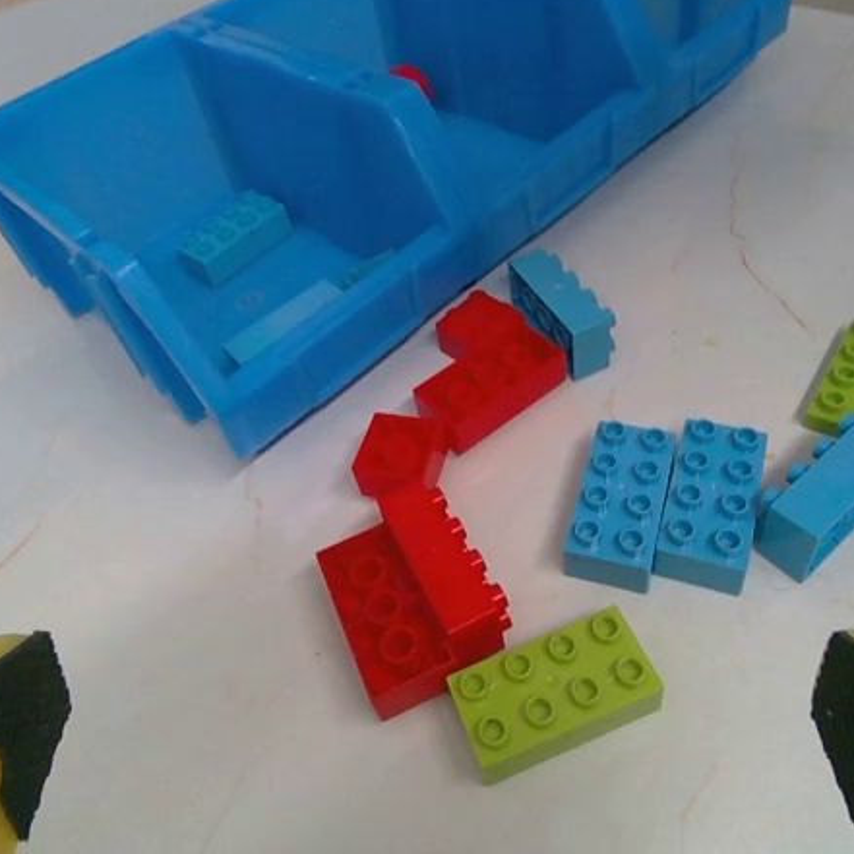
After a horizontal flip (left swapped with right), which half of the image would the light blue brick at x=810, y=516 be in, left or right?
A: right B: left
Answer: B
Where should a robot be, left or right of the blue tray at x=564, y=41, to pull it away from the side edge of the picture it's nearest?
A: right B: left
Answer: B
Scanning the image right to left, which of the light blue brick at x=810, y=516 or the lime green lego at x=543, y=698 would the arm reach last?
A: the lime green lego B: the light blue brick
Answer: A
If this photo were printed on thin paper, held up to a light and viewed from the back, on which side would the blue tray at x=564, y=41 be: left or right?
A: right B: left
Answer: B
